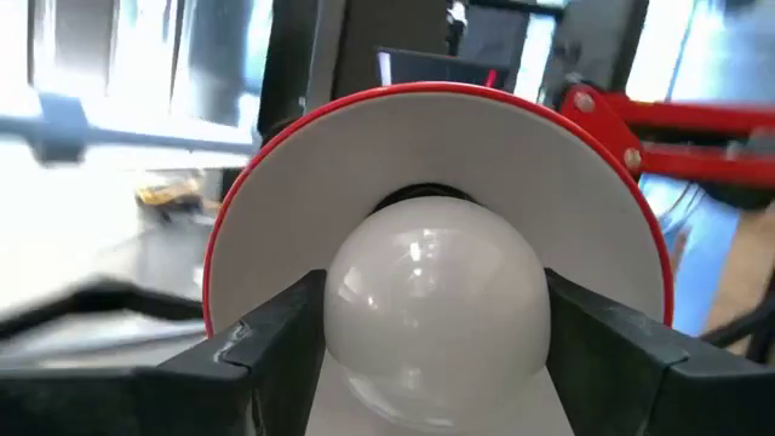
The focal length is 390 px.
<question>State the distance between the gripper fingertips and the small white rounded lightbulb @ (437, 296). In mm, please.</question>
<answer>I'd put it at 25 mm.</answer>
